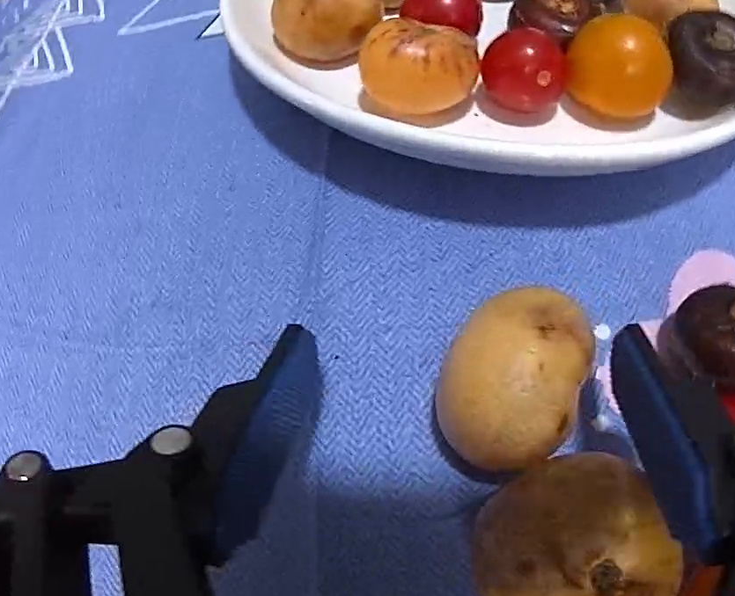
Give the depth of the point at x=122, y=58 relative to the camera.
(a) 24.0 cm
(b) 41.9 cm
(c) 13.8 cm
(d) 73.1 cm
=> (a) 24.0 cm
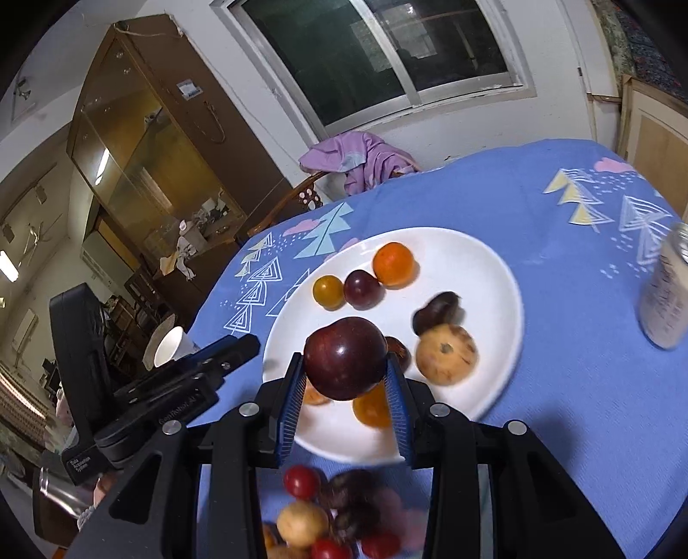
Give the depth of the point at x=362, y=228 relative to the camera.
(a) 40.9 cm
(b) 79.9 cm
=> (a) 40.9 cm
